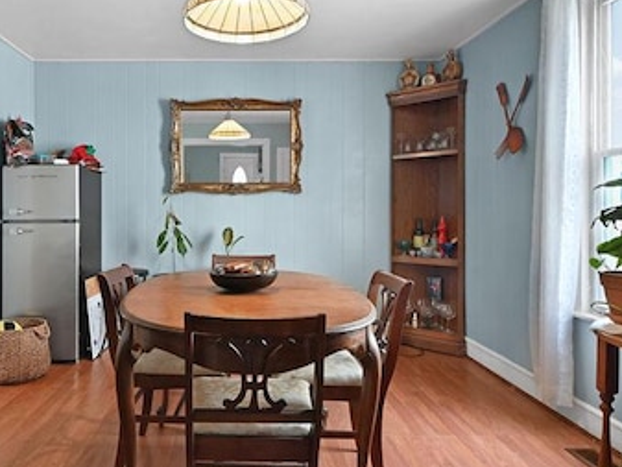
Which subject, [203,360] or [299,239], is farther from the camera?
[299,239]

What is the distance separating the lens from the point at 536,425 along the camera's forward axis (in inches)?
118

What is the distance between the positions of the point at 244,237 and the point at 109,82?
1.78m

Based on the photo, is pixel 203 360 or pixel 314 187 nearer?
pixel 203 360

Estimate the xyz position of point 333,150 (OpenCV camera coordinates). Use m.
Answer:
(0.16, -0.73, 4.44)

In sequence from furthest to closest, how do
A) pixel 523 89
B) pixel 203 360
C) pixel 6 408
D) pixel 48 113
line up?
pixel 48 113 → pixel 523 89 → pixel 6 408 → pixel 203 360

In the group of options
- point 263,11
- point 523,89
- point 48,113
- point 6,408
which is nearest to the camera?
point 263,11

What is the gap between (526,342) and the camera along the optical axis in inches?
136

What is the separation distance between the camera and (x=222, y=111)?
4.24 m

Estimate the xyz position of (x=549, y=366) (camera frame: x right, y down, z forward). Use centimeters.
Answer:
(124, 70, 303)

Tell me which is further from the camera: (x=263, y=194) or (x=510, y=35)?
(x=263, y=194)

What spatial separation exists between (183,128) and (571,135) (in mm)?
2800

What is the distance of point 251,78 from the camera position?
14.1 feet

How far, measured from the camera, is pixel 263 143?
433cm

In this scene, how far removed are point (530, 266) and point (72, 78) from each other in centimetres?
372

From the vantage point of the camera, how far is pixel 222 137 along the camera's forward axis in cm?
423

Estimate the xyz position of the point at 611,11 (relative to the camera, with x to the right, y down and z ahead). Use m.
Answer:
(1.52, -1.16, 2.81)

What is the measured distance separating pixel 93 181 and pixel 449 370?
3.02 metres

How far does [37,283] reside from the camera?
3466 millimetres

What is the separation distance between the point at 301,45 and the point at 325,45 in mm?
190

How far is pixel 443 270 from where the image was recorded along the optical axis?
4.47 metres

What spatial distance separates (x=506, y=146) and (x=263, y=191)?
1893mm

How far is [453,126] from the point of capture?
4330 mm
